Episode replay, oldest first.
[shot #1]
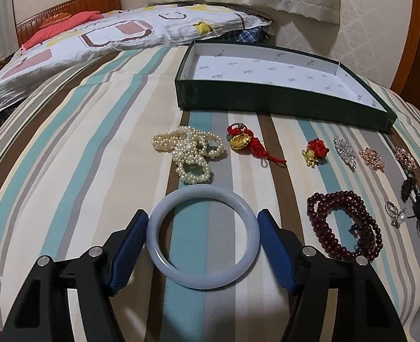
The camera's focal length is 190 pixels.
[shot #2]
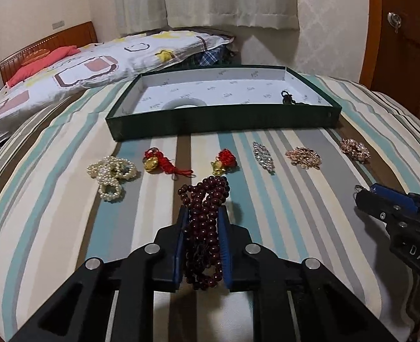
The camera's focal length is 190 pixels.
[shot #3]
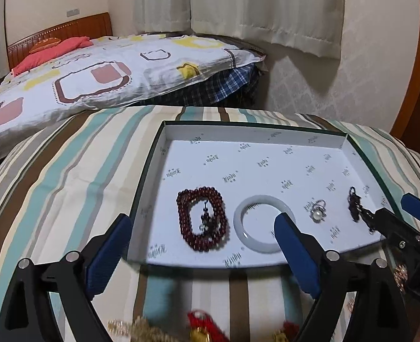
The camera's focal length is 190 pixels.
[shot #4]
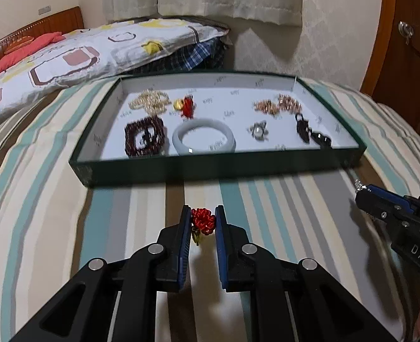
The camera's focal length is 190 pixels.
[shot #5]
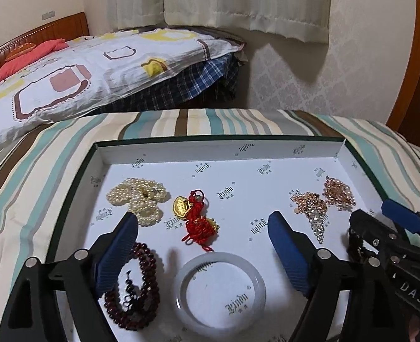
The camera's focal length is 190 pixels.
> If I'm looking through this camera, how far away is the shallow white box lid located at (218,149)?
8.6 inches
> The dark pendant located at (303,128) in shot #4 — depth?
9.2 inches
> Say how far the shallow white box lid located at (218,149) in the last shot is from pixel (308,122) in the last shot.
7.8 inches
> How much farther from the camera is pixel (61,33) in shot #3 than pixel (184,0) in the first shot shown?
14.5 inches
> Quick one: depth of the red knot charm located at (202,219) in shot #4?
4.5 inches
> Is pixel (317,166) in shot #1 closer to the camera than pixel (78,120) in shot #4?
yes
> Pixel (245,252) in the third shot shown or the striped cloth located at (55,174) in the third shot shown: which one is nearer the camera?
pixel (245,252) in the third shot shown
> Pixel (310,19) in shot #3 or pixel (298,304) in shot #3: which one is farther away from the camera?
pixel (310,19) in shot #3
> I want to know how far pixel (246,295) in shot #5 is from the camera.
5.0 inches
